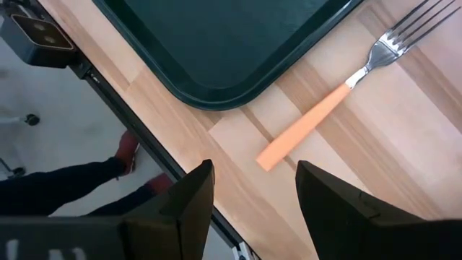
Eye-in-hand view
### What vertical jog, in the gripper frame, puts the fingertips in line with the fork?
Up 5.8 cm.

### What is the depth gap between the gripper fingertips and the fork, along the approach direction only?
12.7 cm.

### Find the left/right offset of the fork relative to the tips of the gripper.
Right 13.8 cm.

